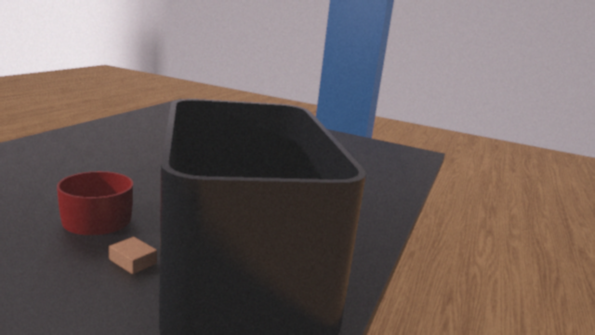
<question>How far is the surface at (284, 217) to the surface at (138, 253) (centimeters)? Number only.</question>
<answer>28.8</answer>
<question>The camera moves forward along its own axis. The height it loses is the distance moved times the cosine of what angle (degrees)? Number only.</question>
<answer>71</answer>
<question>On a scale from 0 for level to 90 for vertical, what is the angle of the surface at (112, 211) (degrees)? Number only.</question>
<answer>88</answer>
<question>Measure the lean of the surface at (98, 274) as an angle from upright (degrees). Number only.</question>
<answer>90</answer>
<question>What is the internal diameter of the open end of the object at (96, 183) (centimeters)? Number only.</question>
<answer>11.2</answer>
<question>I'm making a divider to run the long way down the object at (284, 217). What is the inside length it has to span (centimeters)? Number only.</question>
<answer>35.8</answer>
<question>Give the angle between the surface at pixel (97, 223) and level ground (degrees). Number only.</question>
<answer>85</answer>
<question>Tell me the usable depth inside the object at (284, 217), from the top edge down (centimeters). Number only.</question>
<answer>20.5</answer>
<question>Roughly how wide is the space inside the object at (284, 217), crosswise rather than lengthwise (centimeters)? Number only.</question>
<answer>21.6</answer>
